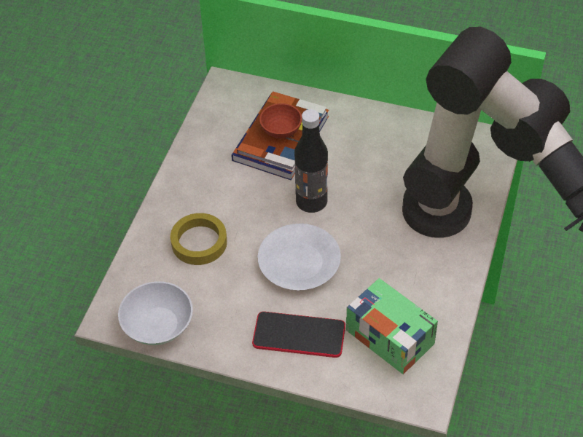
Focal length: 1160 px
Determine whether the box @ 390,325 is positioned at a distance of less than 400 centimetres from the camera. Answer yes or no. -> Yes.
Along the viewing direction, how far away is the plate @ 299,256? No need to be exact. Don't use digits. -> Two hundred ten centimetres.
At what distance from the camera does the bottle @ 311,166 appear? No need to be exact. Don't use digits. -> Two hundred seven centimetres.
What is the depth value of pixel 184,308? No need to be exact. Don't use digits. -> Two hundred two centimetres.
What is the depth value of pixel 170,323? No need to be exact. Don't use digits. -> Two hundred two centimetres.
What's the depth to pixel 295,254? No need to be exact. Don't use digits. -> Two hundred eleven centimetres.
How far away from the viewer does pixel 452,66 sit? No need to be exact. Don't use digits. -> One hundred eighty centimetres.
